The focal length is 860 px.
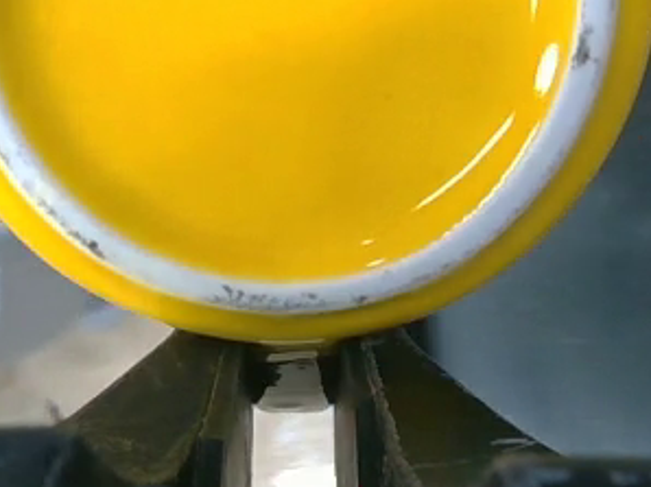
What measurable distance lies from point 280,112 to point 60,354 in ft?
1.262

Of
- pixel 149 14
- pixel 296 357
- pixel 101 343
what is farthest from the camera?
pixel 101 343

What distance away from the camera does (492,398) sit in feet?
1.052

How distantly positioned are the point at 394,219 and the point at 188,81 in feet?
0.090

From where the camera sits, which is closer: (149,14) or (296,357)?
(149,14)

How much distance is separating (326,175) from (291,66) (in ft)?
0.042

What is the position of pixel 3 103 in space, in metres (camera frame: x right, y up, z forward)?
(-0.035, 0.015, 0.091)

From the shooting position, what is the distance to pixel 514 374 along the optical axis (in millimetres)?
316

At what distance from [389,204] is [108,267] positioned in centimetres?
3.2

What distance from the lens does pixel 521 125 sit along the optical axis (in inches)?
3.73

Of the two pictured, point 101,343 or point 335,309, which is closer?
point 335,309

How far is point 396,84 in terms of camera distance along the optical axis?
0.094 metres

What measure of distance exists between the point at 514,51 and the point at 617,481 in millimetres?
67

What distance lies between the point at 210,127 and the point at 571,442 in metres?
0.248

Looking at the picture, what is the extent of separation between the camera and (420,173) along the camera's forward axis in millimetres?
96

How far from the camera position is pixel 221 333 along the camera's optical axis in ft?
0.331

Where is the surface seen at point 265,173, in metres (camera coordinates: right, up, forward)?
(-0.007, 0.008, 0.096)

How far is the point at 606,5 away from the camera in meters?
0.089

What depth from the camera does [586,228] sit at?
0.298 meters

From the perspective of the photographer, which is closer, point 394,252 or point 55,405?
point 394,252

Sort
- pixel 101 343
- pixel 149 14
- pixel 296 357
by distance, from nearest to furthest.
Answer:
1. pixel 149 14
2. pixel 296 357
3. pixel 101 343

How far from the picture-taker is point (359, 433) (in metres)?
0.084

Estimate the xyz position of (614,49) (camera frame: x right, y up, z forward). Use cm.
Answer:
(3.1, 2.1, 9.2)
